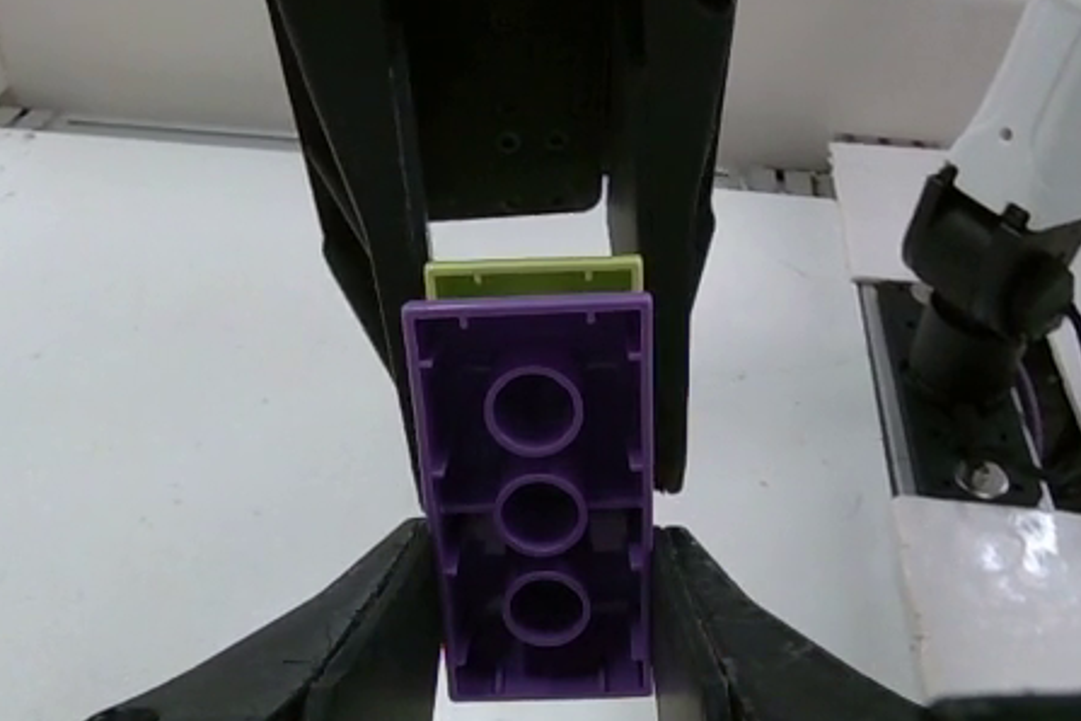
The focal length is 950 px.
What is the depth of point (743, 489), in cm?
54.0
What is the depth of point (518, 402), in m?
0.13
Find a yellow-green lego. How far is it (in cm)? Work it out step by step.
Position in the image: (538, 274)
Endpoints: (426, 281), (641, 273)
Span in pixels = sqrt((641 - 426)**2 + (281 - 273)**2) = 215 px
Real span ~ 3.0 cm
Depth = focal length * real span / span in pixels = 950 * 3.0 / 215 = 13.3 cm
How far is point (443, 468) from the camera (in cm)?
13.1
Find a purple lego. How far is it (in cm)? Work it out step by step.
Position in the image: (533, 388)
Endpoints: (425, 501), (652, 494)
Span in pixels = sqrt((652 - 425)**2 + (501 - 494)**2) = 227 px
Real span ~ 3.2 cm
Depth = focal length * real span / span in pixels = 950 * 3.2 / 227 = 13.4 cm
